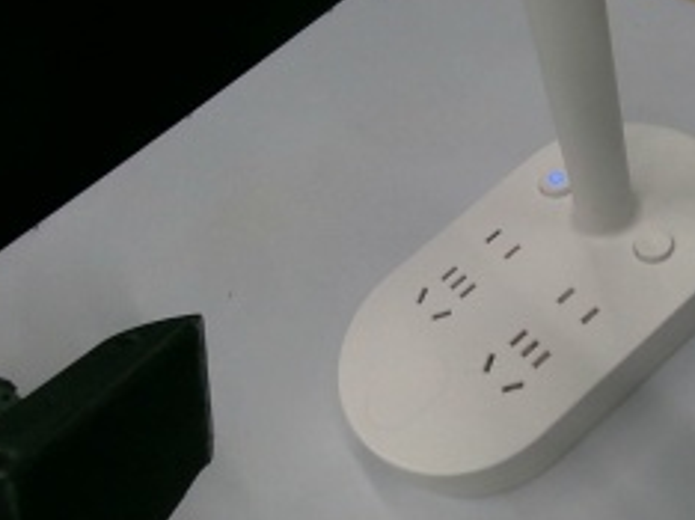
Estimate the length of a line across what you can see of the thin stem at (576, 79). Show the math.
Physical size ≈ 2.2 cm
Endpoints: (545, 84), (616, 74)
Size in the image = √((616 - 545)² + (84 - 74)²) = 72 px
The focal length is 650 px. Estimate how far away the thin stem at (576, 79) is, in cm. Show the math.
Depth = focal length × physical size / size in the image = 650 × 2.2 / 72 = 19.9 cm
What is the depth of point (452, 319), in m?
0.254
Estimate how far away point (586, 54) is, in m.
0.186
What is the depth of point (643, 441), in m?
0.235
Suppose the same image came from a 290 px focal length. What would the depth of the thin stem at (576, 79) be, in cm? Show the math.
Depth = focal length × physical size / size in the image = 290 × 2.2 / 72 = 8.9 cm
